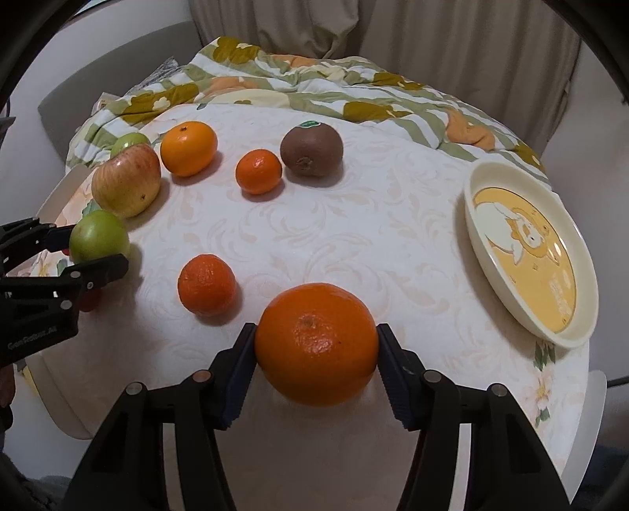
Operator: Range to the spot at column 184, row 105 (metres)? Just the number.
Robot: 0.296
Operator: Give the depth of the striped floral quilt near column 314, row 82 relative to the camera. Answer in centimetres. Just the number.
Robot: 66.0
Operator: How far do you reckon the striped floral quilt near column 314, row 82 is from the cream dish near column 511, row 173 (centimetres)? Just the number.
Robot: 75.6
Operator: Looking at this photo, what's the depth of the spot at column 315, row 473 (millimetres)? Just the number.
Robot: 97
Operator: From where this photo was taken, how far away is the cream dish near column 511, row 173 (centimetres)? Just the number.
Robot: 18.6
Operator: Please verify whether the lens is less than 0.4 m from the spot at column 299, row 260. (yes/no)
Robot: yes
